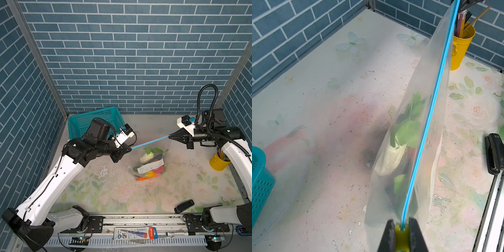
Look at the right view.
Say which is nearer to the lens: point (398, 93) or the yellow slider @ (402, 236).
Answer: yellow slider @ (402, 236)
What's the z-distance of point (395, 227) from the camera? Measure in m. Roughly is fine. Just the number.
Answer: 0.08
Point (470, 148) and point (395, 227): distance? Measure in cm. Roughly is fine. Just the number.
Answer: 42
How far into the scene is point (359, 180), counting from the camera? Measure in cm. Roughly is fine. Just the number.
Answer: 40
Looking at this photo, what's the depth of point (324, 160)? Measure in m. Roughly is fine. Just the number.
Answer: 0.43
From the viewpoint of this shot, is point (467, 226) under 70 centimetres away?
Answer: Yes
